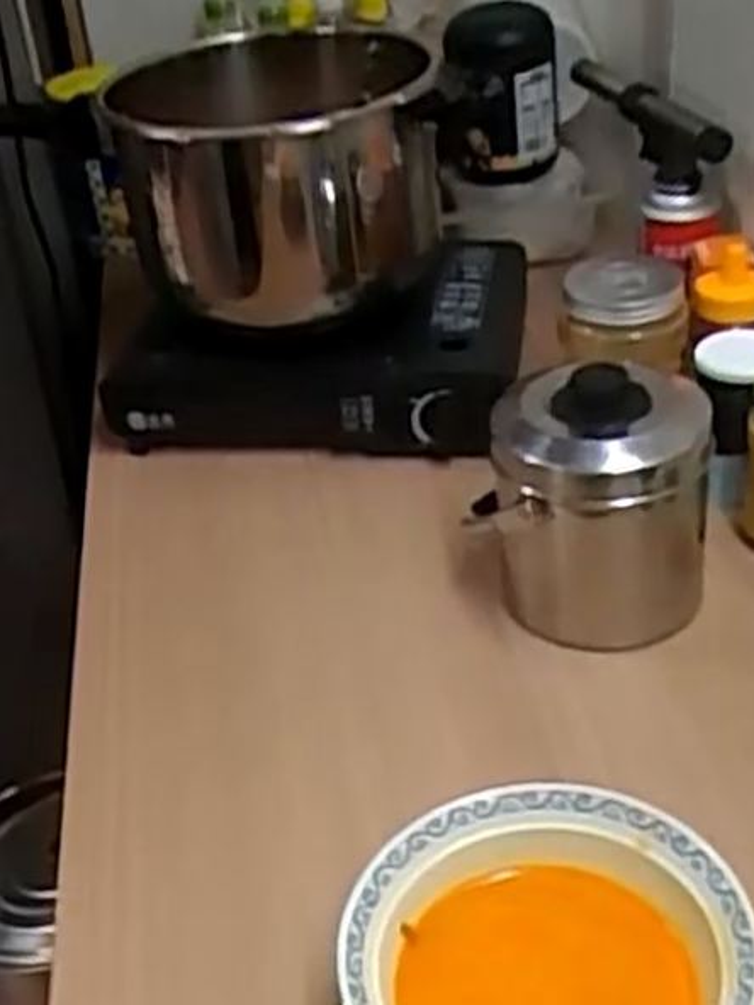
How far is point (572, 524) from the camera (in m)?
0.811
